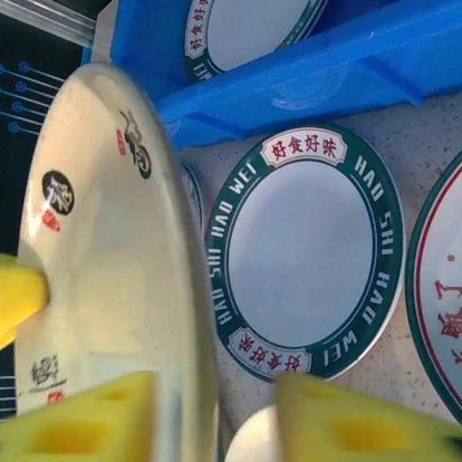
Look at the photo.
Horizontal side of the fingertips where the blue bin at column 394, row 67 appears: right
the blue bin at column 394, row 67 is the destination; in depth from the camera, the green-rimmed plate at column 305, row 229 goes closer
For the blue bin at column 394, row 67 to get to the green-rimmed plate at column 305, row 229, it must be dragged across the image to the left.
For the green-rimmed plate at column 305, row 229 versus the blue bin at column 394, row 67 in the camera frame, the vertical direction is down.
